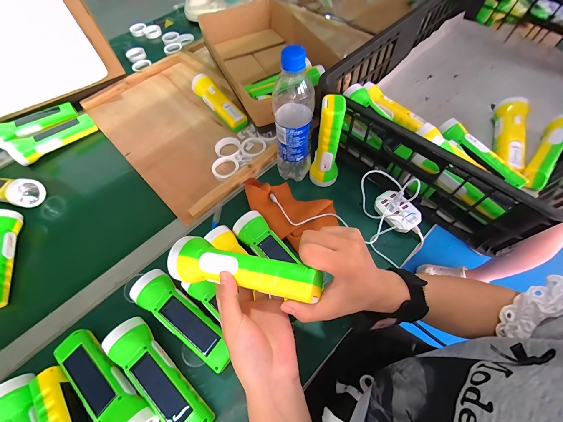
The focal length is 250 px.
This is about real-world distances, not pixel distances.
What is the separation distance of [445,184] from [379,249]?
0.142 m

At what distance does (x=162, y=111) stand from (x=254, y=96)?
266mm

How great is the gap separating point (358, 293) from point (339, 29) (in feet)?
2.709

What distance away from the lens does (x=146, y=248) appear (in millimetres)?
444

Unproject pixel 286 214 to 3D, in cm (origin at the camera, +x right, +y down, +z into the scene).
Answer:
(0.9, 0.6, 43.1)

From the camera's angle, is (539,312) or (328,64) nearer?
(539,312)

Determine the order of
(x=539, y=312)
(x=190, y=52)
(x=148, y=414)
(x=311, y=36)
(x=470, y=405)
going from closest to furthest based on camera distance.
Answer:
(x=470, y=405), (x=539, y=312), (x=148, y=414), (x=311, y=36), (x=190, y=52)

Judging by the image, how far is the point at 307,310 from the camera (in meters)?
0.227

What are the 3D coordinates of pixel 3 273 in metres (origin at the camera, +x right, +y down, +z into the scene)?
(-0.463, 0.104, 0.418)

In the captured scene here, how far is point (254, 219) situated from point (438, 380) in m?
0.300

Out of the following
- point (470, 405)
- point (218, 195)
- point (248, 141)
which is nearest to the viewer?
point (470, 405)

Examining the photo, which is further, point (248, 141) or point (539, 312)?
point (248, 141)

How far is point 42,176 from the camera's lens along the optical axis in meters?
0.591

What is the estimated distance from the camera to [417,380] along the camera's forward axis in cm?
28.8

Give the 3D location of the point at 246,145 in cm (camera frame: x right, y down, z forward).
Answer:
(-7.5, -14.0, 53.7)

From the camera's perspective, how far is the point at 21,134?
0.569 metres

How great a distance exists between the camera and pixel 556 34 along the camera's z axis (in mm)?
597

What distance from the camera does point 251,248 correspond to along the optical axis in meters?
0.400

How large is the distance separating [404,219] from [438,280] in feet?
0.437

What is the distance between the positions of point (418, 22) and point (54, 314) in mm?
885

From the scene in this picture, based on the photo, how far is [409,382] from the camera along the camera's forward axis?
29.9 centimetres

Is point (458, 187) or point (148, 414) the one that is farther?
point (458, 187)

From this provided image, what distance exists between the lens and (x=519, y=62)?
0.674 metres
